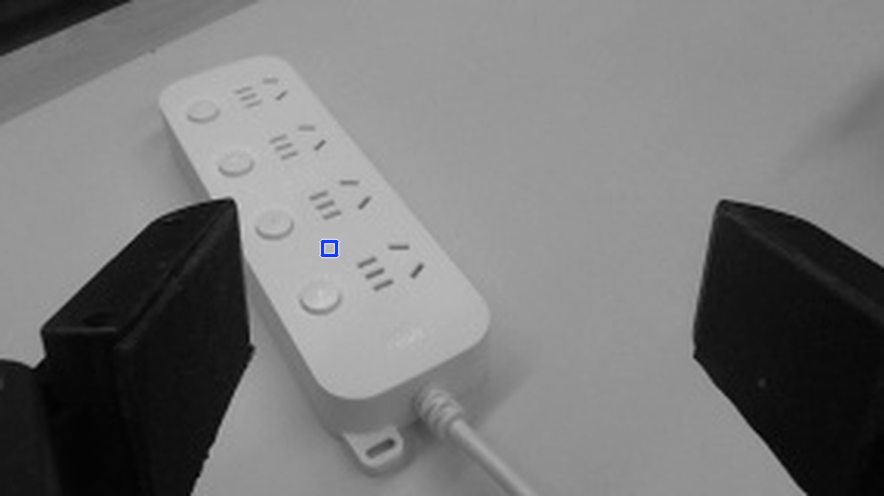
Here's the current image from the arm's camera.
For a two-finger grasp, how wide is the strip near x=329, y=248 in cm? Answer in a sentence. I'd estimate 6.6 cm.
